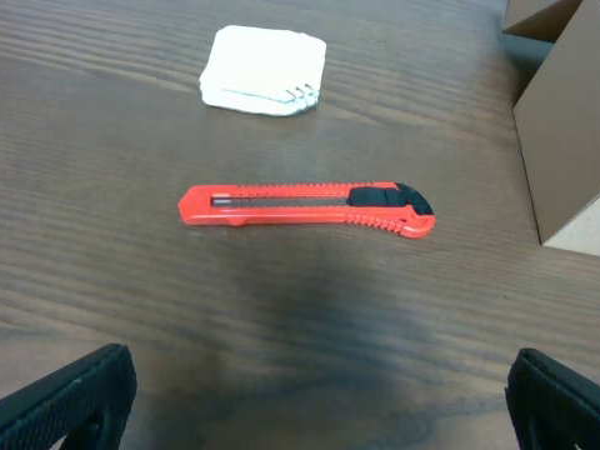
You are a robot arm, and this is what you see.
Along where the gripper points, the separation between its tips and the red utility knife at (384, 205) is 150 mm.
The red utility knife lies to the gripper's right.
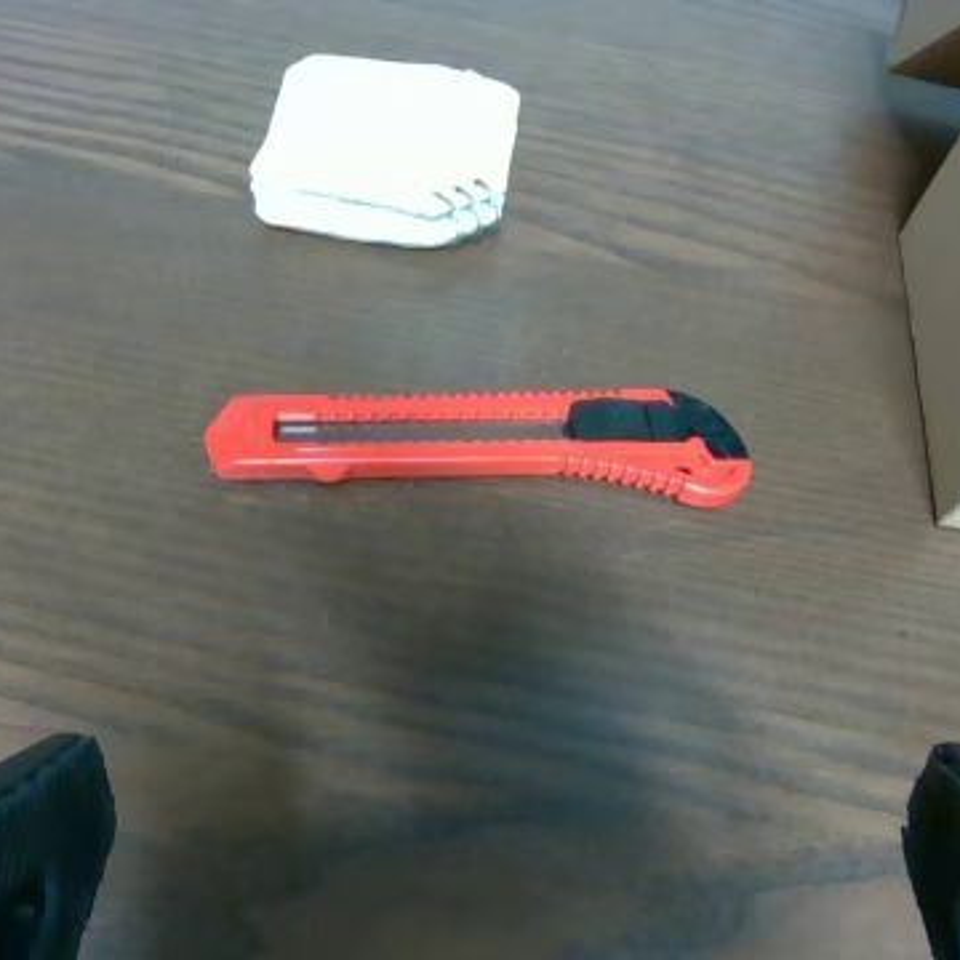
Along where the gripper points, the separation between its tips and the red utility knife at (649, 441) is 150 mm.
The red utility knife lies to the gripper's right.
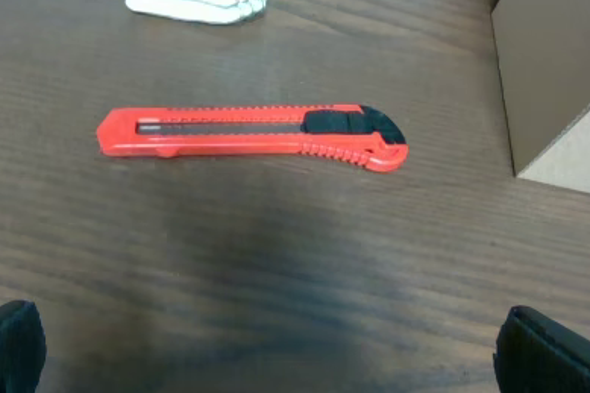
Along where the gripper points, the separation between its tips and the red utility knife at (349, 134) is 151 mm.
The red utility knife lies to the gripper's right.
